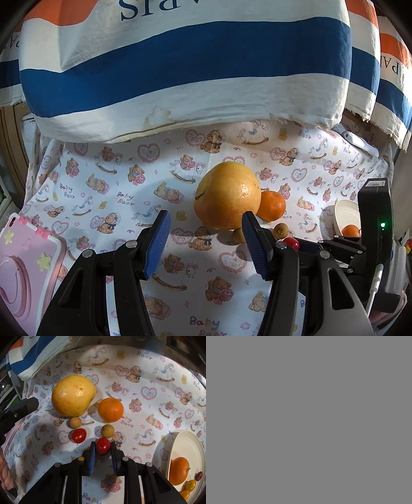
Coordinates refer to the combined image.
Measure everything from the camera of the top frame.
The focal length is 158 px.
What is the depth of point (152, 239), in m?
0.081
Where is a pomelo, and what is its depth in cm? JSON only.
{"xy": [227, 195], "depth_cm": 16.1}
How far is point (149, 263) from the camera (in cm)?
6.7
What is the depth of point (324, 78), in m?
0.088
